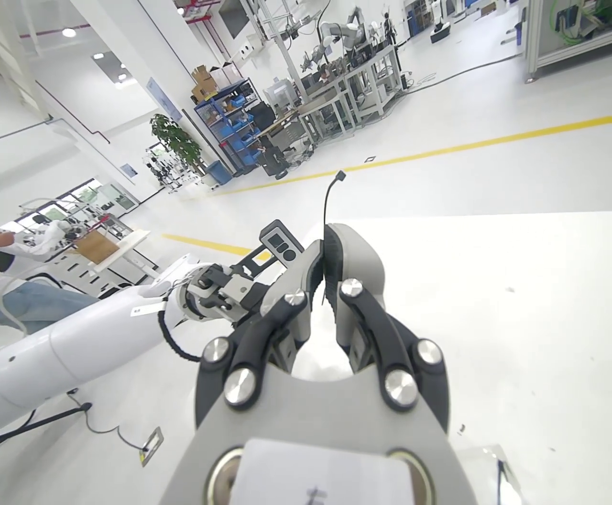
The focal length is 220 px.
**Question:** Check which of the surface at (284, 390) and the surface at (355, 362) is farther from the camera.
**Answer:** the surface at (355, 362)

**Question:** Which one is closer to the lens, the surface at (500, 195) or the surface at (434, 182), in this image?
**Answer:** The surface at (500, 195) sits closer.

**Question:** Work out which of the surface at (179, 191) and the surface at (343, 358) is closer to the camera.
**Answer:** Should be the surface at (343, 358).

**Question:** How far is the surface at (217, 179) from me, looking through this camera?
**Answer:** It's 17.2 ft away.

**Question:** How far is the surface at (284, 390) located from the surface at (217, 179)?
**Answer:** approx 19.7 ft

